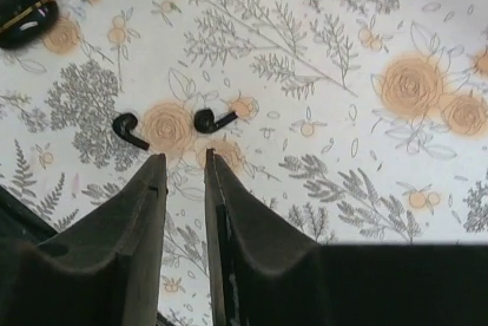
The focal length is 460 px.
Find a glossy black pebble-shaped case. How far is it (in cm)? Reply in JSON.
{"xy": [19, 12], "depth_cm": 31.7}
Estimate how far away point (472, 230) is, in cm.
31.5
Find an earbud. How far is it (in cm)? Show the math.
Position in the image: (124, 124)
Opposite edges: (120, 114), (135, 145)
Size in pixels = √((135 - 120)² + (145 - 114)²) = 34 px
Physical size ≈ 2.4 cm
Depth = focal length × physical size / size in pixels = 460 × 2.4 / 34 = 32.5 cm
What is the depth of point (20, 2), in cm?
31.8
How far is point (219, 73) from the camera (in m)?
0.33
